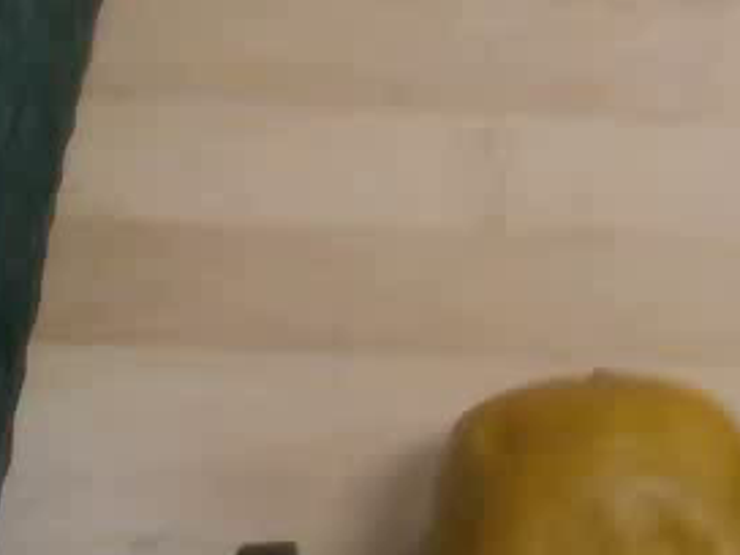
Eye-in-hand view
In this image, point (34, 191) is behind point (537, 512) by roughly 0.041 meters.
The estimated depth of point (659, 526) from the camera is 0.207 meters.
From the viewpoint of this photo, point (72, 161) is 0.275 meters away.
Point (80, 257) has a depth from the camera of 0.271 meters.
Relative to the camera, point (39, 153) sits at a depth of 0.252 meters.
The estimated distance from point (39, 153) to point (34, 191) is 0.006 meters.
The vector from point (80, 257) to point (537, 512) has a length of 0.098 meters.
